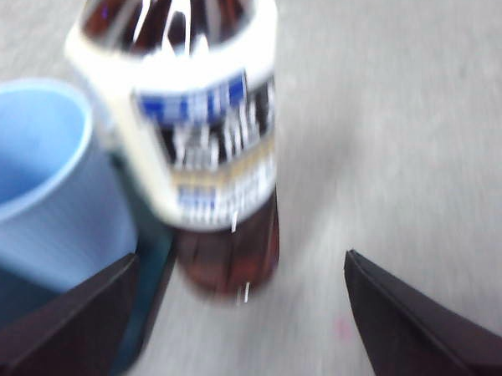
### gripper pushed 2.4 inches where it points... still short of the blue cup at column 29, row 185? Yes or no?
yes

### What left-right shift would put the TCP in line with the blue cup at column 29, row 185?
left: 12.5 centimeters

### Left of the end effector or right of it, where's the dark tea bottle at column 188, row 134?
left

